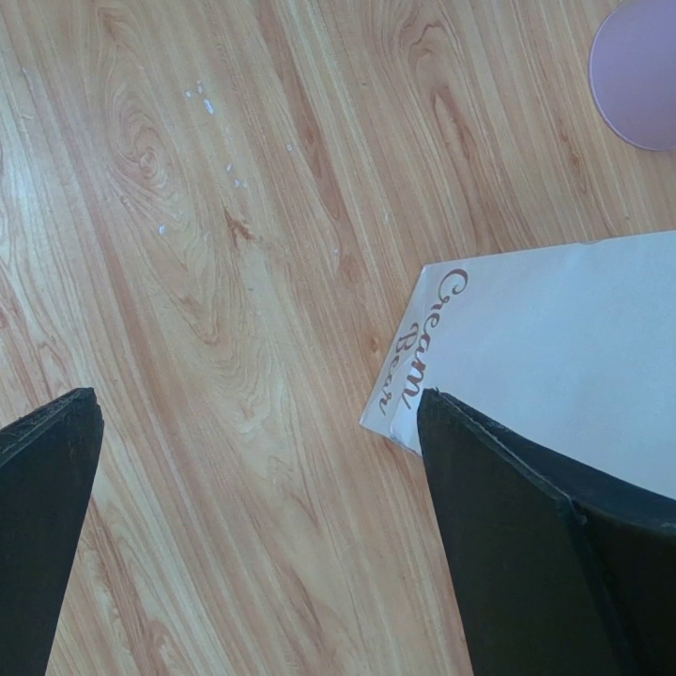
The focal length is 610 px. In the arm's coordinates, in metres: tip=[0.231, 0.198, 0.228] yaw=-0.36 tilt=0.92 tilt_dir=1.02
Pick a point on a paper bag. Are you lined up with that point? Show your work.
Paper bag: at (657, 366)
Going straight down, the gripper lands at: (173, 371)
Error right in the image ≈ 0.129 m
Error up in the image ≈ 0.008 m
Image right, in the arm's axes = (cos(yaw), sin(yaw)) = (cos(-0.36), sin(-0.36)) = (0.936, -0.352)
Image up, in the arm's axes = (-sin(yaw), cos(yaw)) = (0.352, 0.936)
Move = error right · image right + error up · image up = 0.129 · (0.936, -0.352) + 0.008 · (0.352, 0.936) = (0.124, -0.038) m
Target = tip + move = (0.231, 0.198) + (0.124, -0.038) = (0.355, 0.160) m
Length of the move = √(0.124² + (-0.038)²) = 0.130 m
Lined up (within 0.02 m)? 0.130 ≥ 0.02, so no
